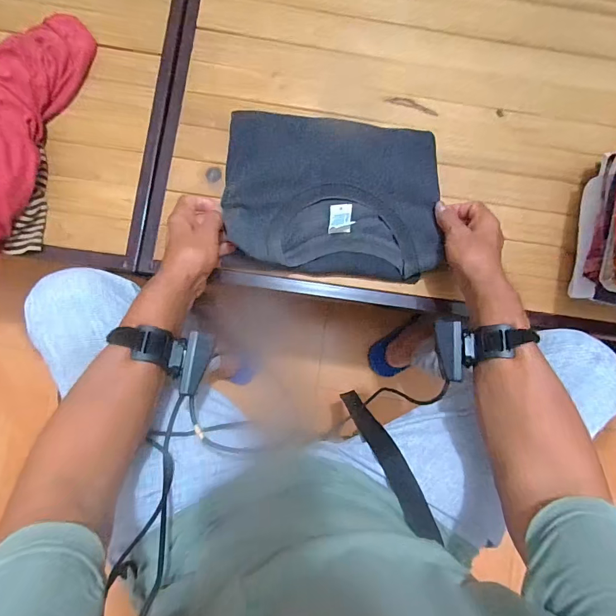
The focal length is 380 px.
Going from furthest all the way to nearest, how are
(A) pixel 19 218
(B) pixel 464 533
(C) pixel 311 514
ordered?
(A) pixel 19 218 > (B) pixel 464 533 > (C) pixel 311 514

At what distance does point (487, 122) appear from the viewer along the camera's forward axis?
0.592m

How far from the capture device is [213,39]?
566 millimetres

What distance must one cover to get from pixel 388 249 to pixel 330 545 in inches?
14.09

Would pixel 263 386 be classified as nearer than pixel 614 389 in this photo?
No

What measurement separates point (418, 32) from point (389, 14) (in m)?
0.054

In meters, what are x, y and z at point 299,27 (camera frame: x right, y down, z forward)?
(-0.012, -0.433, 0.590)

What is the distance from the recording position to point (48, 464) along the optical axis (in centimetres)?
30.9

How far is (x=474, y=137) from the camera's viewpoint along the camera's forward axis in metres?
0.598

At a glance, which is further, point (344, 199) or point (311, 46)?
point (311, 46)

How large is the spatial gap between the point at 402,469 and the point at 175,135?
54.9 centimetres

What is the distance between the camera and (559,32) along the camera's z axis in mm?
626

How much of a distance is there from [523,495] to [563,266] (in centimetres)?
36.7

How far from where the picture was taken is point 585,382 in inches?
17.87

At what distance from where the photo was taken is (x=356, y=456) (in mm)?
509

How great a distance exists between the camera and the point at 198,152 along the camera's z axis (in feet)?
1.795

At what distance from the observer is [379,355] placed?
0.911 metres

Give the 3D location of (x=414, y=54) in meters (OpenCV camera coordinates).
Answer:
(0.169, -0.400, 0.606)

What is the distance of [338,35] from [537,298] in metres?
0.502

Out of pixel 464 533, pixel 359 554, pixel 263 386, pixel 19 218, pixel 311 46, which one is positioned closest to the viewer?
pixel 359 554

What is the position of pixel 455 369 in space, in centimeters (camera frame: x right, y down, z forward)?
(16.8, 7.0, 43.7)

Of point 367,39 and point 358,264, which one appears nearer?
point 358,264

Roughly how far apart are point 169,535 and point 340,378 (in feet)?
1.803
